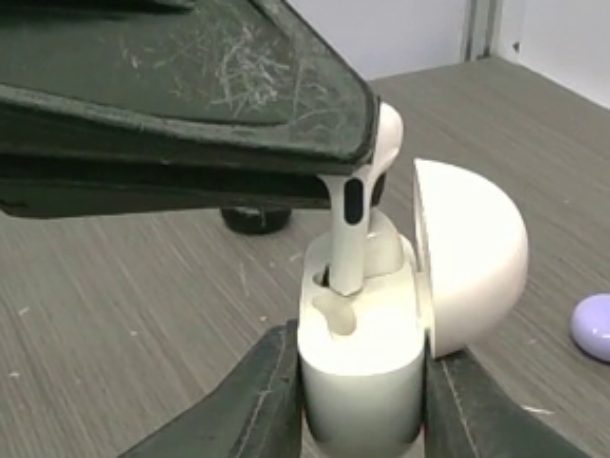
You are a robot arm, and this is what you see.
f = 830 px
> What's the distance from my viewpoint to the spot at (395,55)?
about 0.869 m
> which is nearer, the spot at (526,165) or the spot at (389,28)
the spot at (526,165)
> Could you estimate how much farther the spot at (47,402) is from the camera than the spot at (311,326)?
about 0.296 m
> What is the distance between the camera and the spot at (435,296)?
about 0.121 m
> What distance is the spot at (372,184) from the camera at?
about 0.130 m
